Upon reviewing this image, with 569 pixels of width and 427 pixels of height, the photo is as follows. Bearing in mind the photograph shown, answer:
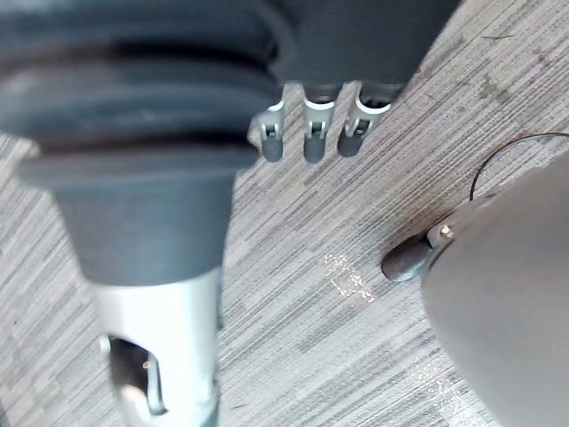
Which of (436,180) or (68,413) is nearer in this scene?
(436,180)

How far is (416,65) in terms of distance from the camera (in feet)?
0.21

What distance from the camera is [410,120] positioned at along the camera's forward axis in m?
0.54

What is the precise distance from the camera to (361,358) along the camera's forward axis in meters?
0.55

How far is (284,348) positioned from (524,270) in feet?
1.74

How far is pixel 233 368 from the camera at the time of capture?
64.5 cm

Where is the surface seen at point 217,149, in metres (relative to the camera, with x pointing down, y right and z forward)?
(-0.014, -0.011, 0.051)

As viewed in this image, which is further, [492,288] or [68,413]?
[68,413]

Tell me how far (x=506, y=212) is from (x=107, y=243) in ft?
0.81

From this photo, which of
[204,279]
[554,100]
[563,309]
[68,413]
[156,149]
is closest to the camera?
[156,149]

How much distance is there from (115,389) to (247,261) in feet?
1.86

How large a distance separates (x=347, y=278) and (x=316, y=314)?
0.10m

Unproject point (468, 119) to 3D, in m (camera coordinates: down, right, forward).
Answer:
(-0.197, 0.361, 0.505)

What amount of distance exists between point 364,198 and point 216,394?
0.52m

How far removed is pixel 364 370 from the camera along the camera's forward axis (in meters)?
0.55

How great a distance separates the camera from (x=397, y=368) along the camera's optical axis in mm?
528

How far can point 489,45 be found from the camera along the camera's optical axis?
1.641ft

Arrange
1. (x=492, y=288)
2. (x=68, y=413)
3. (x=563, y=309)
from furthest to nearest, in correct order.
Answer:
(x=68, y=413)
(x=492, y=288)
(x=563, y=309)

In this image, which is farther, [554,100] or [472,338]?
[554,100]

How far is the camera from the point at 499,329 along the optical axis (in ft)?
0.55

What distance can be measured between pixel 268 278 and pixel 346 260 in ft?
0.60

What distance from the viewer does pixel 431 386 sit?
508 millimetres

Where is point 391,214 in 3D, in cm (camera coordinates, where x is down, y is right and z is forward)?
(-1.8, 23.1, 54.1)
